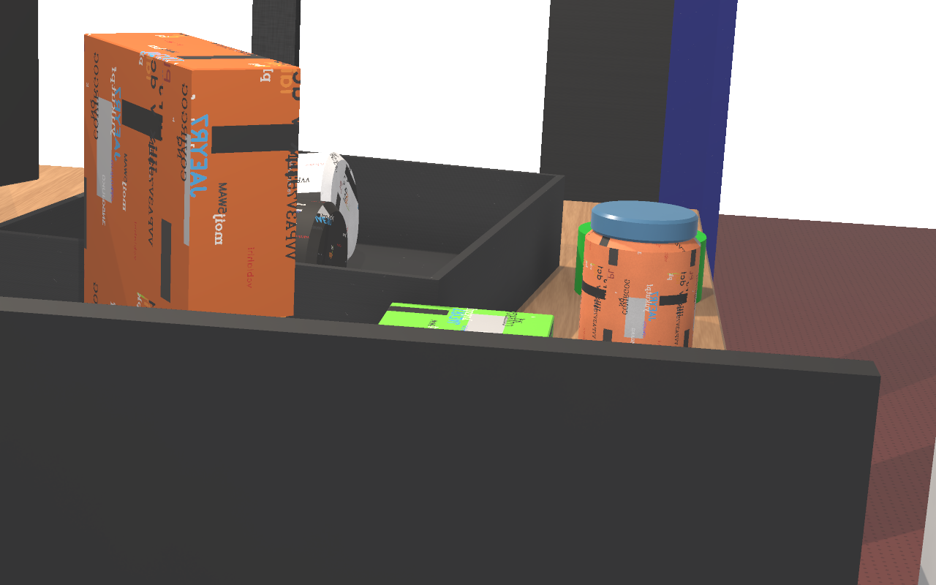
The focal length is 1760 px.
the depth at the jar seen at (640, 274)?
Roughly 113.6 centimetres from the viewpoint.
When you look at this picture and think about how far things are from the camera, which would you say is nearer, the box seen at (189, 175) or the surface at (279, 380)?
The surface at (279, 380) is nearer.
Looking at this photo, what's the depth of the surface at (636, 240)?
Approximately 113.5 centimetres.
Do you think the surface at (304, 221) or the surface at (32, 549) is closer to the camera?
The surface at (32, 549) sits closer.
